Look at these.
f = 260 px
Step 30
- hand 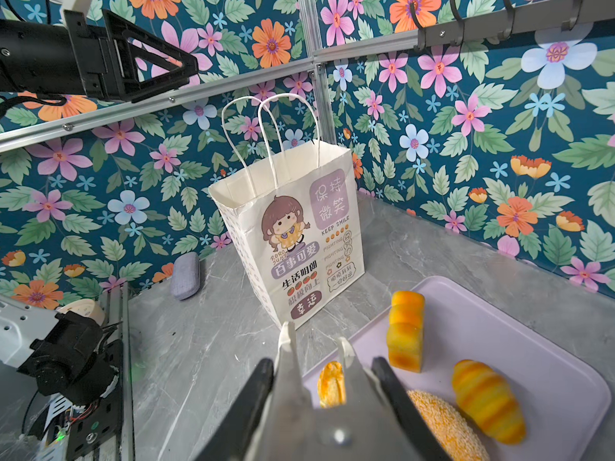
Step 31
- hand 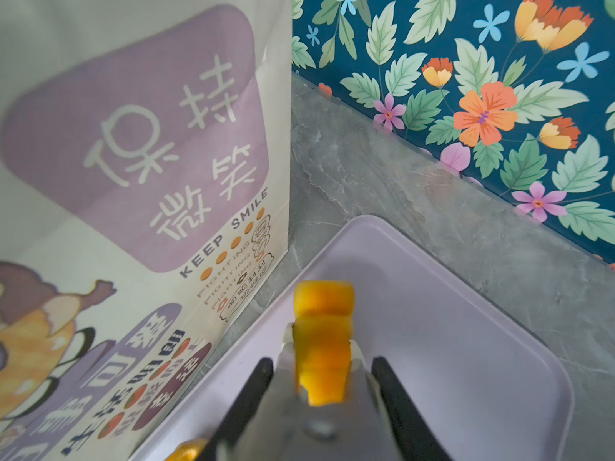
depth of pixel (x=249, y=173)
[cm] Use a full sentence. The distance from the camera to pixel (x=249, y=173) is 13.6 cm.
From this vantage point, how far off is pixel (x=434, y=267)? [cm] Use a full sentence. In this image, the depth of pixel (x=434, y=267) is roughly 30.1 cm.
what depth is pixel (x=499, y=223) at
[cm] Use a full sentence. The photo places pixel (x=499, y=223) at a depth of 33.6 cm.
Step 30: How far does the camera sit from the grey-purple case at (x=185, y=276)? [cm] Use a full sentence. The camera sees the grey-purple case at (x=185, y=276) at a depth of 66.1 cm.
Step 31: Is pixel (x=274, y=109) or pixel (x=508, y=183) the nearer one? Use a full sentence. In the depth comparison of pixel (x=274, y=109) and pixel (x=508, y=183), the closer one is pixel (x=274, y=109).
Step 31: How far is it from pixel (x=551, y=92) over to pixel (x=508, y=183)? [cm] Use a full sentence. Between pixel (x=551, y=92) and pixel (x=508, y=183), the distance is 12.0 cm.
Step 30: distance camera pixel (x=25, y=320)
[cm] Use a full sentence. The range from the camera to pixel (x=25, y=320) is 38.1 cm.
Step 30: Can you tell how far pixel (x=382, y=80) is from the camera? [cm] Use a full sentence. Pixel (x=382, y=80) lies at roughly 63.7 cm from the camera.
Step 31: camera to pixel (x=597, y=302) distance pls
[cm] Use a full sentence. In camera coordinates, pixel (x=597, y=302) has a depth of 29.4 cm.
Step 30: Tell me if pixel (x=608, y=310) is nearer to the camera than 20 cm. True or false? false
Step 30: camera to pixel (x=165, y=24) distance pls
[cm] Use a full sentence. Looking through the camera, pixel (x=165, y=24) is about 58.4 cm away.
